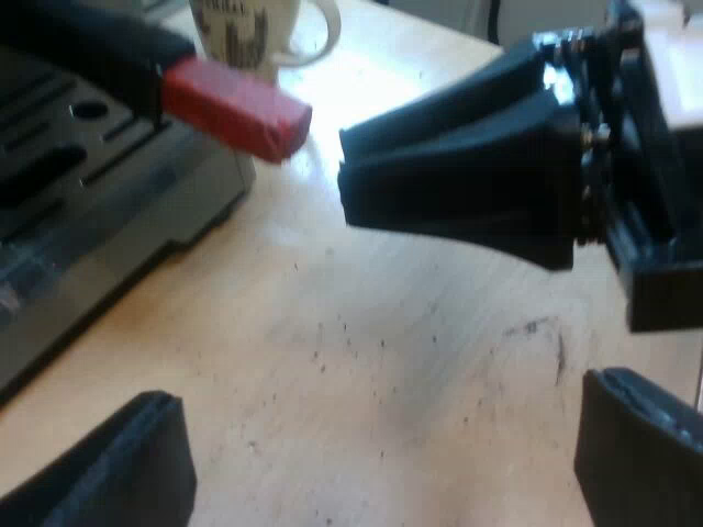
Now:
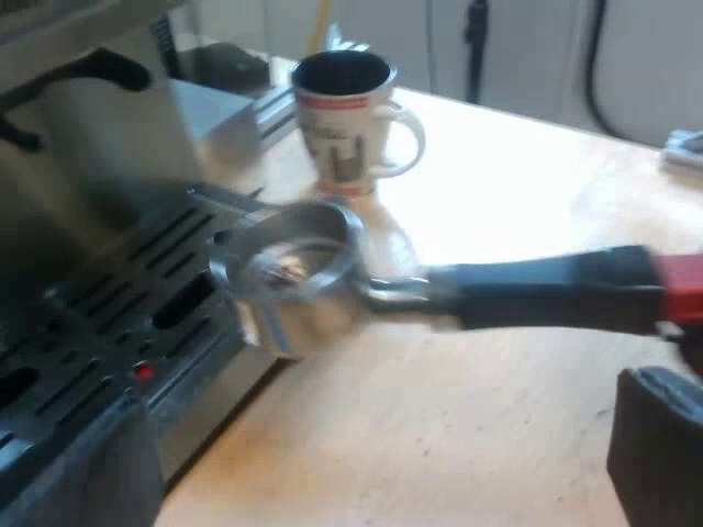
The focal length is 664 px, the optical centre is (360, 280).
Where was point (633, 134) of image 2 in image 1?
hidden
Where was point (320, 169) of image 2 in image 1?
[212, 50]
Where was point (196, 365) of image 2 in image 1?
[43, 253]
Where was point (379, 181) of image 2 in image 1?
[280, 72]
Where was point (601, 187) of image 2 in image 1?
hidden
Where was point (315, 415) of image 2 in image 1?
[195, 324]
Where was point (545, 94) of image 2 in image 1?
[452, 27]
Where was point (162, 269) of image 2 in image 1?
[4, 138]
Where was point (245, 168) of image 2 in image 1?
hidden
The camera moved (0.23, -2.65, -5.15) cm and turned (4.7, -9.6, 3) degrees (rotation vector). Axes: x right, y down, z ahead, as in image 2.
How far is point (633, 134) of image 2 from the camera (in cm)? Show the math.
Same point in image 1: hidden, so can't triangulate
Estimated depth: about 129.8 cm
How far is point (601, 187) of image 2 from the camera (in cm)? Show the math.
Same point in image 1: hidden, so can't triangulate
Estimated depth: about 56.3 cm
